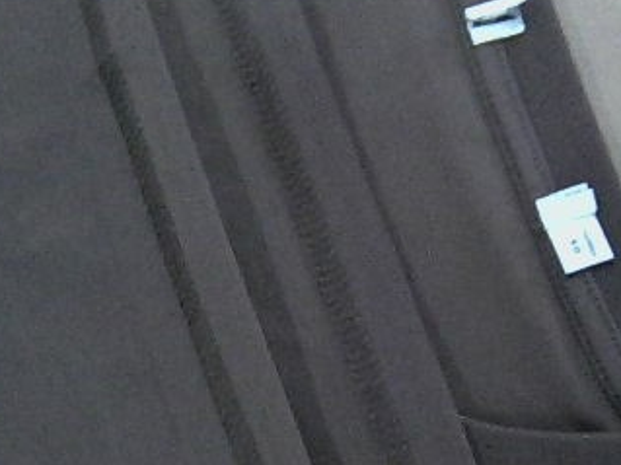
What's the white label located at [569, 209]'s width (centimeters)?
I'd estimate 1.2 cm.
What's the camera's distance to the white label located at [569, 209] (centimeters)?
Close to 20.9 cm.
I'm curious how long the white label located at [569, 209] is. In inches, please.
Best guess, 0.8 in.
